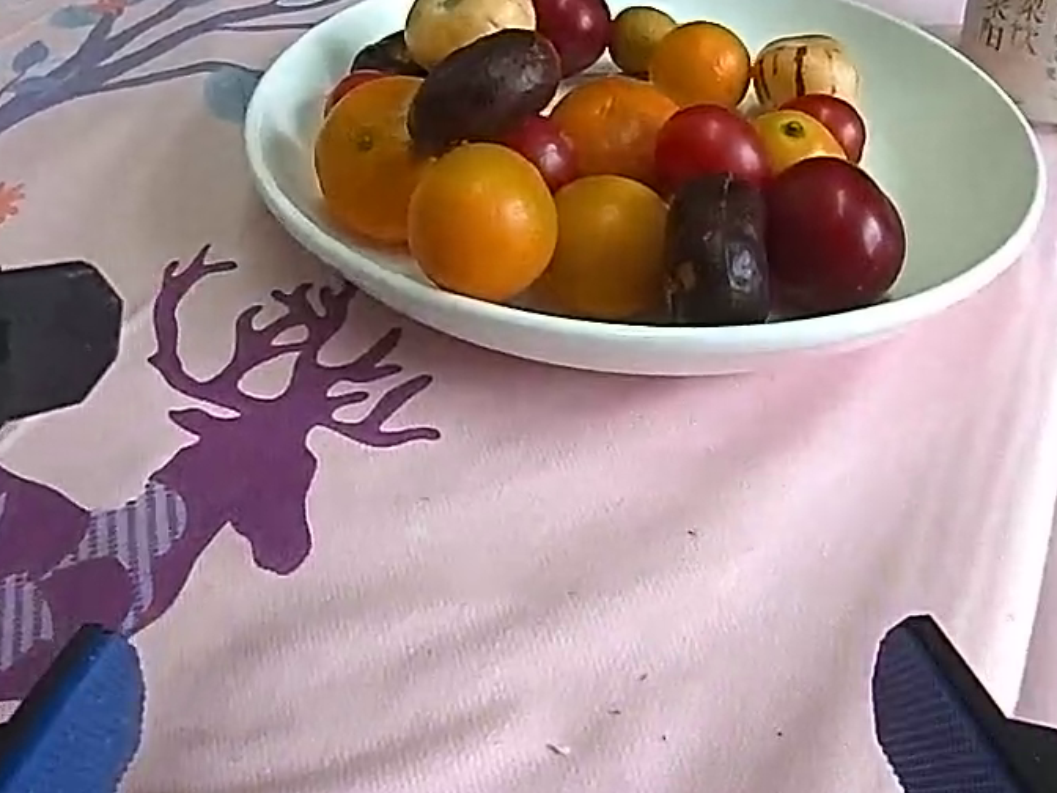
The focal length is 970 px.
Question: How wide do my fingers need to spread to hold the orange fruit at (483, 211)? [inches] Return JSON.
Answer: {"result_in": 1.3}

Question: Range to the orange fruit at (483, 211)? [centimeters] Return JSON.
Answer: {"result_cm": 21.0}

